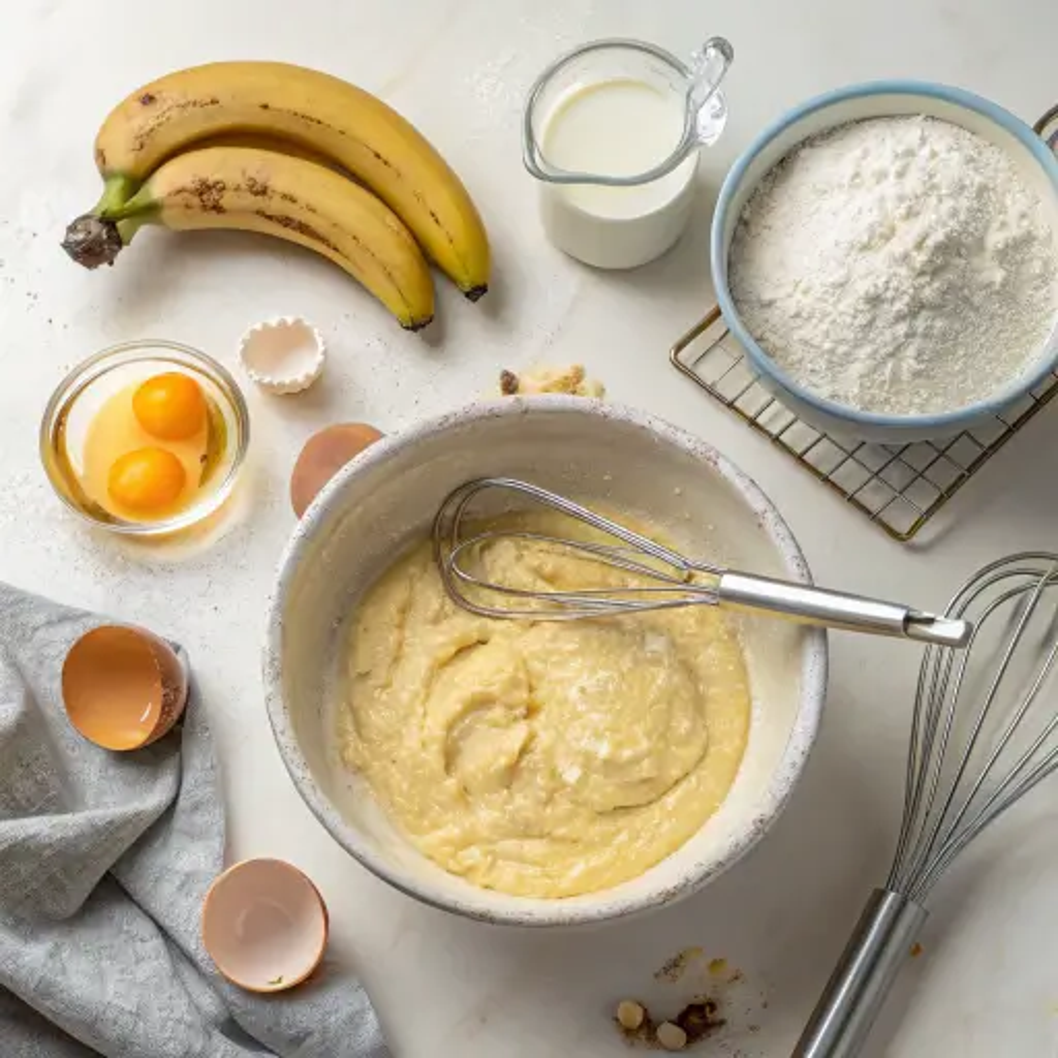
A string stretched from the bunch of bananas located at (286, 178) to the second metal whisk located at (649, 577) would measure 9.4 inches.
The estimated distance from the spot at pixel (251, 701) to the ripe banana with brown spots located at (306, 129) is 9.8 inches.
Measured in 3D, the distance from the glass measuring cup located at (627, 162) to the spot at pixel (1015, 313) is 6.9 inches.
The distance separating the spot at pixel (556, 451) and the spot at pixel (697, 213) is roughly 6.1 inches.
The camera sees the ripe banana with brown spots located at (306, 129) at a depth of 40.3 inches.
